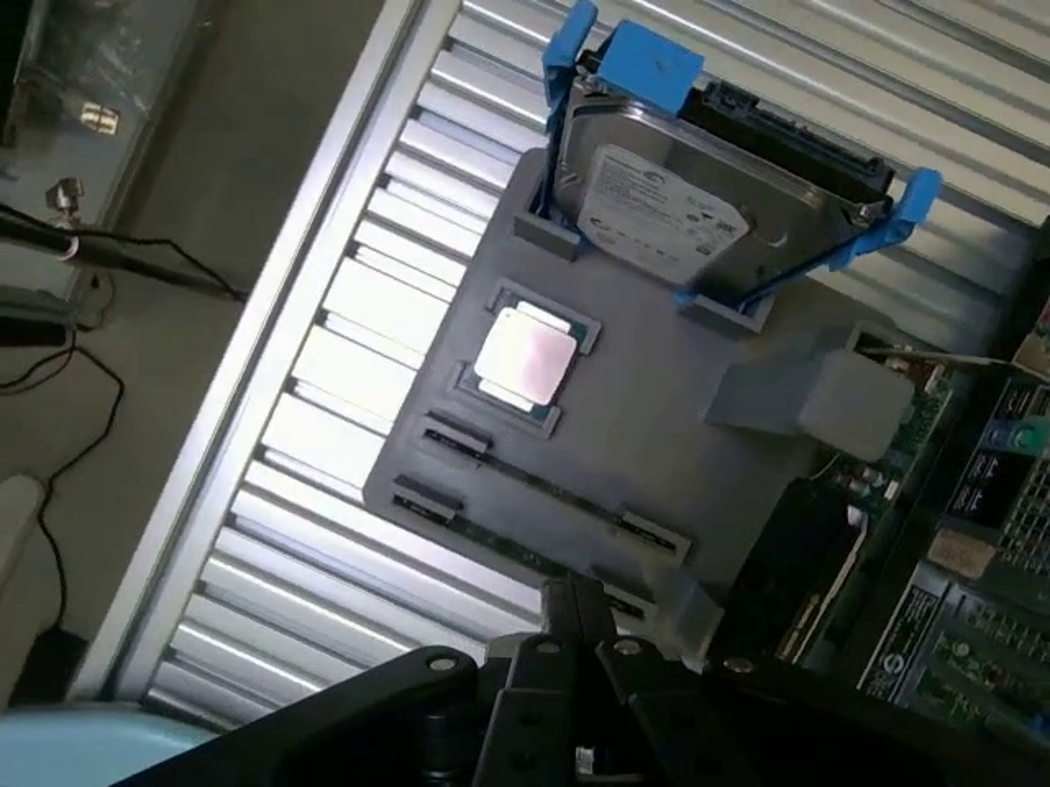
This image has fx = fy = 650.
A laser rangefinder at the camera fires one pulse that strikes both the square silver processor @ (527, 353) and the hard drive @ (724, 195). Does the reflection off the square silver processor come back later?
Yes

If the photo were flipped upside down, which of the square silver processor or the hard drive would end up nearer the bottom edge?
The hard drive

Tapping the hard drive on its right side as the camera sees it: will that move the hard drive away from the square silver processor?
No

Suppose the hard drive is dragged straight away from the square silver processor. Which way does it move in the camera's view, left or right?
Right

Assuming the hard drive and the square silver processor were identical in real size, which would cover more pixels, the square silver processor or the hard drive?
The hard drive

